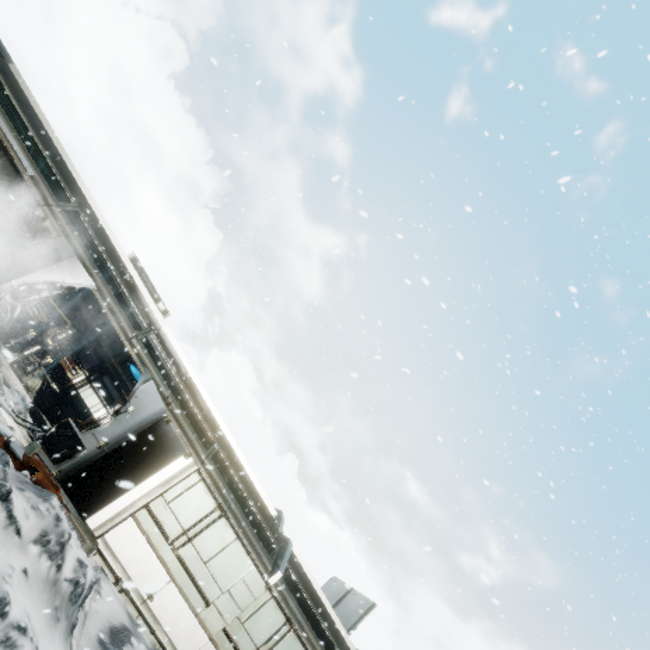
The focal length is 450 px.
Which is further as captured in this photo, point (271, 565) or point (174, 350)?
point (174, 350)

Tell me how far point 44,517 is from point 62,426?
1169cm

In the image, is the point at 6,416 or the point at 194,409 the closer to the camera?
the point at 6,416

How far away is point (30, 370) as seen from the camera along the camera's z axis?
14.7 meters

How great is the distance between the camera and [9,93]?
1087 centimetres

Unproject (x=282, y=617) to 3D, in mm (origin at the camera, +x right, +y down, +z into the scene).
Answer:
(-1151, 7557, 10942)

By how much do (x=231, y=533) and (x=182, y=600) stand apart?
1.83 meters

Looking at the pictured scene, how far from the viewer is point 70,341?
55.3ft

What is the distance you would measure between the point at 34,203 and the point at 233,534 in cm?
909

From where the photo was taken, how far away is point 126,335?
10.6 m

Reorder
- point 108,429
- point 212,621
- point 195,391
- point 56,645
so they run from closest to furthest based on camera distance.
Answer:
point 56,645
point 108,429
point 212,621
point 195,391

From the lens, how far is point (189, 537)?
400 inches

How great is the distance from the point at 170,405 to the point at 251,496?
14.8 feet

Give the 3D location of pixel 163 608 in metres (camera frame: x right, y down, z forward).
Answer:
(-3.78, 6.58, 9.59)

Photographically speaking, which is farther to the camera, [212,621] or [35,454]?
[212,621]

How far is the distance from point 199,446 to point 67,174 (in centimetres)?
867

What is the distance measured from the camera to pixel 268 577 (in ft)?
37.0

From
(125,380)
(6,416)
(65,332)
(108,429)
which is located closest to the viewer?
(6,416)

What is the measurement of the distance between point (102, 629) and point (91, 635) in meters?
0.44

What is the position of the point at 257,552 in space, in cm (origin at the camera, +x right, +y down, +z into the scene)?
(-186, 607, 1134)

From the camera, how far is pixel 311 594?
46.1 feet

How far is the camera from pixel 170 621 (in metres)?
9.62

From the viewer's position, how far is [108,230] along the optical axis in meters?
13.4
